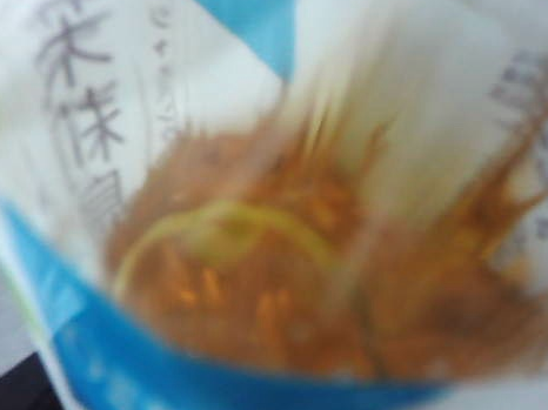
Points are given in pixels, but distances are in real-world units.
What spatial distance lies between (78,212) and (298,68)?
4.19 inches

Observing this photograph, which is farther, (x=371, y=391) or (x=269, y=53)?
(x=269, y=53)

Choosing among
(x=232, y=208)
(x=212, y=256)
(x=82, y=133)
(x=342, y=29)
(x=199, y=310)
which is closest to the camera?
(x=199, y=310)

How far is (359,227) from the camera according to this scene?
0.602ft

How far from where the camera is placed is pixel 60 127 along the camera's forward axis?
7.89 inches

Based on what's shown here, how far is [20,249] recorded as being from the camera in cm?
14.1

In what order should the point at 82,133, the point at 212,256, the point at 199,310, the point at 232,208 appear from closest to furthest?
the point at 199,310
the point at 212,256
the point at 232,208
the point at 82,133

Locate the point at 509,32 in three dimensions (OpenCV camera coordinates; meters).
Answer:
(0.092, -0.068, 0.213)

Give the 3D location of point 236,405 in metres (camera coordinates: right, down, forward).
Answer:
(-0.004, 0.023, 0.064)

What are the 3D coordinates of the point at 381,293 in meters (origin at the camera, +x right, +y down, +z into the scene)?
(0.032, 0.026, 0.163)

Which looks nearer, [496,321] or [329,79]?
[496,321]

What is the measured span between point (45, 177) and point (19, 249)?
5.1 centimetres

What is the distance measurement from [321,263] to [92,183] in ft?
0.284

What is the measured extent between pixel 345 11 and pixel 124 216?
0.412ft

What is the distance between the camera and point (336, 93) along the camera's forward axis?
0.219 meters

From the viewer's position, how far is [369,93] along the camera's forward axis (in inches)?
8.59

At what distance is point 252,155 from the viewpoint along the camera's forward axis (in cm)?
20.3

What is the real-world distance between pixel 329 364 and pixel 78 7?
0.613 ft

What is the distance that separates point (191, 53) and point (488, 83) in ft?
0.394

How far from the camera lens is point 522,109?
20.9 centimetres

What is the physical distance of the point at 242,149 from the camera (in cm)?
20.5

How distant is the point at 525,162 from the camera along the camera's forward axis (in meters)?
0.203

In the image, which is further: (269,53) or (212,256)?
(269,53)
